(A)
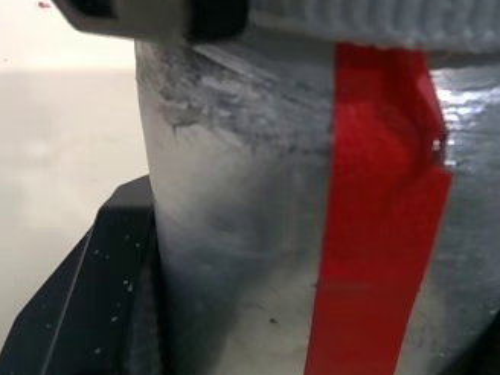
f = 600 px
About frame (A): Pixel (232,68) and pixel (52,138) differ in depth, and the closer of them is pixel (232,68).
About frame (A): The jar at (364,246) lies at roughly 0.056 m from the camera.
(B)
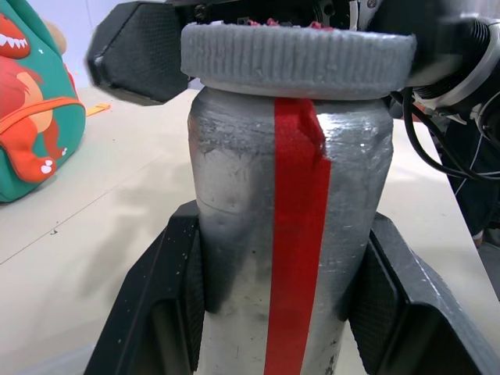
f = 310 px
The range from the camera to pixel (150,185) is 0.384 m.
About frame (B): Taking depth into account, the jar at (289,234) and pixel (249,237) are 0.008 m apart.
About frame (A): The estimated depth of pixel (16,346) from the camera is 0.062 m.
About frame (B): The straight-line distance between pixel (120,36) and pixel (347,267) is 0.072 m.
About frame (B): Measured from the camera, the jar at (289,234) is 0.060 m away.
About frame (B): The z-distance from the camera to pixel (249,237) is 0.062 m.
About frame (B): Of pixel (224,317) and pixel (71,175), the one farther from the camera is pixel (71,175).
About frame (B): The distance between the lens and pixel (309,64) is 0.054 m.
